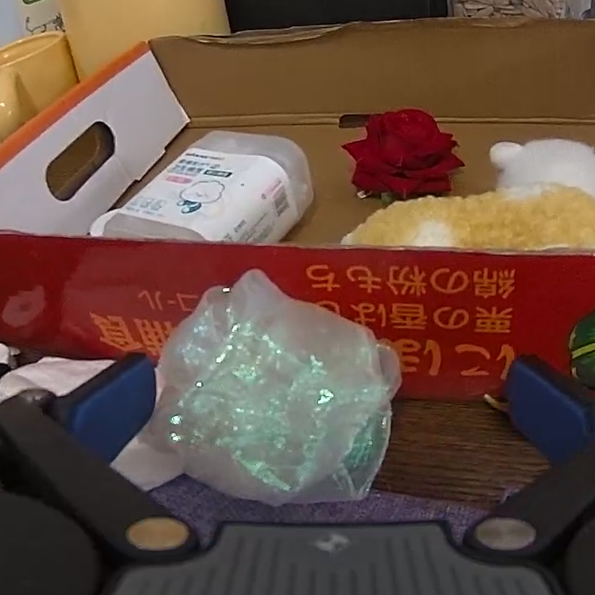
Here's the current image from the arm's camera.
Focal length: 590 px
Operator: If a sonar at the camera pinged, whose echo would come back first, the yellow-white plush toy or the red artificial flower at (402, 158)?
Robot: The yellow-white plush toy.
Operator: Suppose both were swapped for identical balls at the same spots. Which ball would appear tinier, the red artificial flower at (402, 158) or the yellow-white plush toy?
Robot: The red artificial flower.
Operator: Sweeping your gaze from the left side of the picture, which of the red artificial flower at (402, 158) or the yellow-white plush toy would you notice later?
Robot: The yellow-white plush toy.
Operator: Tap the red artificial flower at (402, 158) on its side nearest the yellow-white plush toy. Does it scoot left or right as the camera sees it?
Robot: Left.
